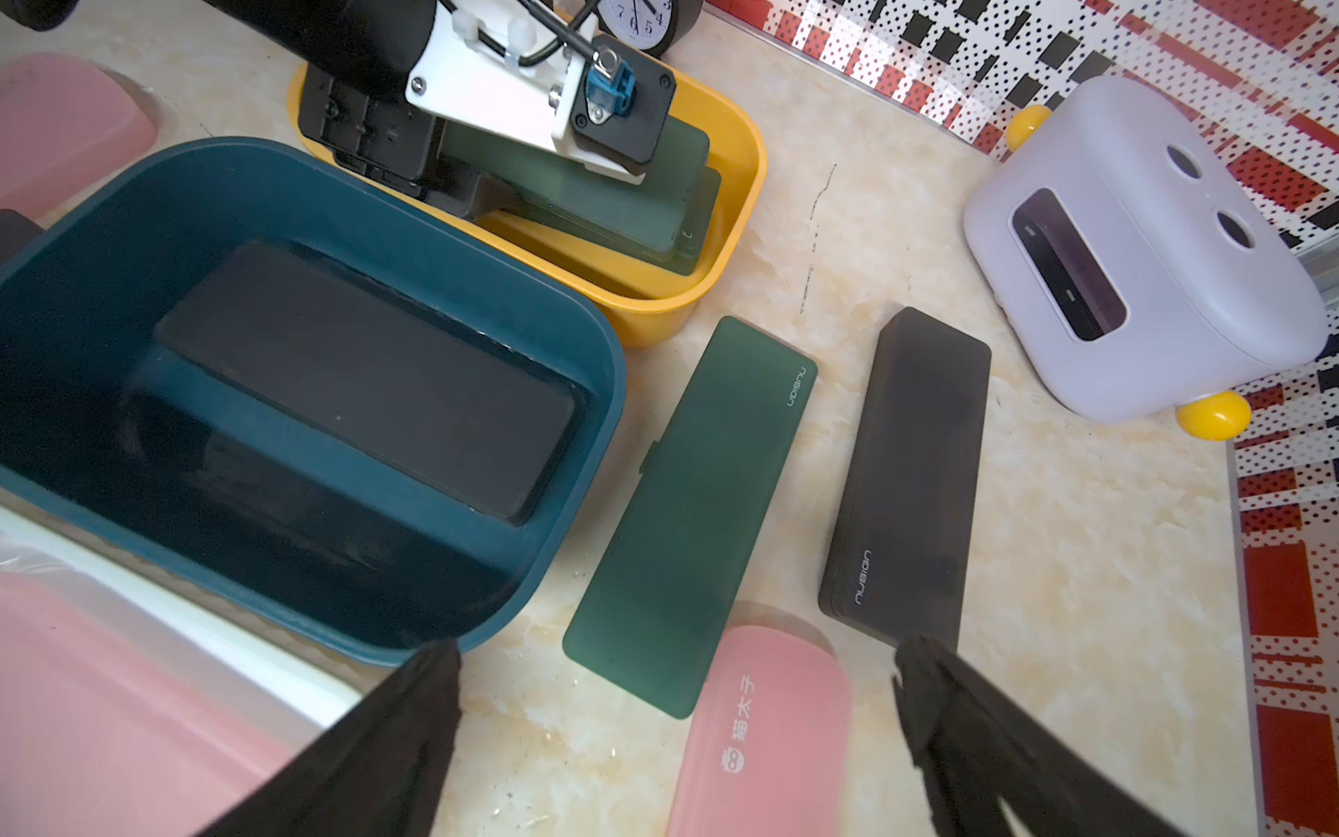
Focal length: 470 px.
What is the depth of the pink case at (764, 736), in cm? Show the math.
Real size ≈ 8.0 cm
Edge pixels: (690, 727), (847, 747)
Size in pixels = √((847 - 690)² + (747 - 727)²) = 158 px
Depth = focal length × real size / size in pixels = 470 × 8.0 / 158 = 23.8 cm
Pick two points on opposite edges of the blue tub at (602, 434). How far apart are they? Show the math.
Real size ≈ 17.0 cm
Edge pixels: (194, 582), (384, 193)
Size in pixels = √((384 - 194)² + (582 - 193)²) = 433 px
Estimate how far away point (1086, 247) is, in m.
0.30
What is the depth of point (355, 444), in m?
0.23
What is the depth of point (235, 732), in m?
0.18
